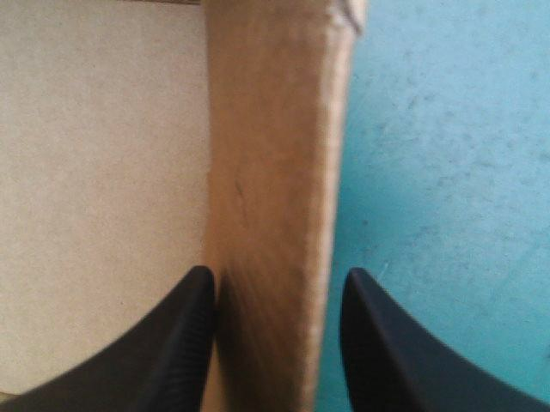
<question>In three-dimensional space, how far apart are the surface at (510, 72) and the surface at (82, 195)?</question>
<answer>around 16.5 cm</answer>
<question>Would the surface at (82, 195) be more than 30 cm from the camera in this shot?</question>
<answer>no</answer>
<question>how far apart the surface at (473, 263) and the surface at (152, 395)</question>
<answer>around 13.5 cm</answer>
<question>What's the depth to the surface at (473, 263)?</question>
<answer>around 16.1 cm</answer>
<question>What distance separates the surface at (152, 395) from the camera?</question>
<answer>around 6.3 cm</answer>
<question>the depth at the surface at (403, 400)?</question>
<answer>around 7.0 cm</answer>
